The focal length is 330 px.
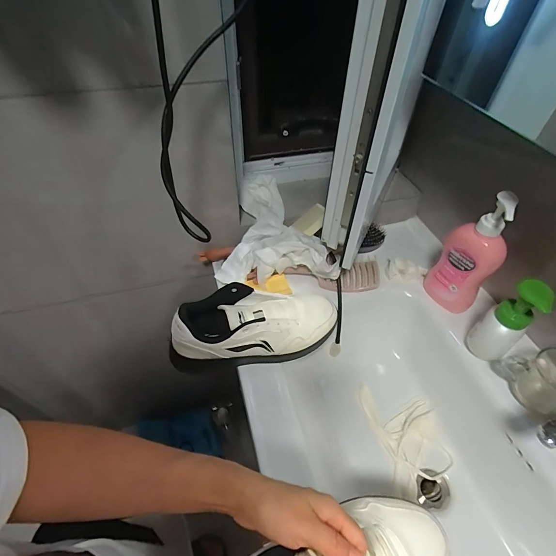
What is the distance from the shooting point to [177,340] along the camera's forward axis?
0.476 meters

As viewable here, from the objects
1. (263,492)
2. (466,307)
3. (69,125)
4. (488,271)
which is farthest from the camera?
(466,307)

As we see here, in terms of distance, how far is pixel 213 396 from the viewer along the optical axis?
104.6 cm

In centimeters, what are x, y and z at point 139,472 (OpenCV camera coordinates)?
(-11.6, 16.4, 27.4)

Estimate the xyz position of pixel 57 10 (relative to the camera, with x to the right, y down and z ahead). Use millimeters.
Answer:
(-244, -296, 361)

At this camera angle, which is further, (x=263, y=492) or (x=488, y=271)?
(x=488, y=271)

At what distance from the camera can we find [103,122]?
1.557ft

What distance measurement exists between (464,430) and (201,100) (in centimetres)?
72.5

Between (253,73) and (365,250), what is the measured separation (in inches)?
16.04

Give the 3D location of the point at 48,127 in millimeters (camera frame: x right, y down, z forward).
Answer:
(-310, -204, 442)

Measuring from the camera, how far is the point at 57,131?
451 millimetres

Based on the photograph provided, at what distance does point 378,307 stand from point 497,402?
10.42 inches

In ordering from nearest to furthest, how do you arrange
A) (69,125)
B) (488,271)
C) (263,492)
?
(263,492) < (69,125) < (488,271)

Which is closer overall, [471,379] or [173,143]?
[173,143]

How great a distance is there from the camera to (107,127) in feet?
1.584

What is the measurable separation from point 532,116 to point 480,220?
0.154 meters

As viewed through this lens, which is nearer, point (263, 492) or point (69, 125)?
point (263, 492)

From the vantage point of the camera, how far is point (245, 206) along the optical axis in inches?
26.13

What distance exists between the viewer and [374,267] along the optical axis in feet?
2.135

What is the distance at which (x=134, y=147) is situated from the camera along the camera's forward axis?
1.559 feet

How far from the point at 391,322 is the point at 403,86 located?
1.404 feet

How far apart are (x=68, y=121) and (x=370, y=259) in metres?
0.568

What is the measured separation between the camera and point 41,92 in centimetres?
42.0
